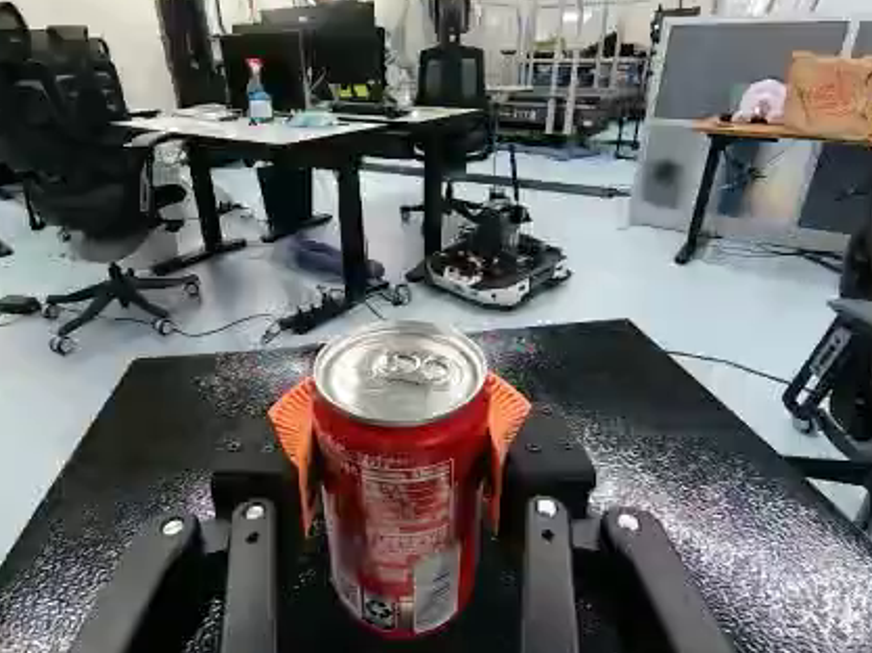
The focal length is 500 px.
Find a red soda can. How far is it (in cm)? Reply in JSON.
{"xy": [404, 505], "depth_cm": 14.9}
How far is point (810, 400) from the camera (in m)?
1.073
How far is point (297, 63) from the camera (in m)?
2.001
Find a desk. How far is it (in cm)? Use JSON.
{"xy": [341, 139], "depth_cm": 184.7}
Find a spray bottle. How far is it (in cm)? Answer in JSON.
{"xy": [260, 95], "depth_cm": 199.2}
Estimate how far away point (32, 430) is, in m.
1.563
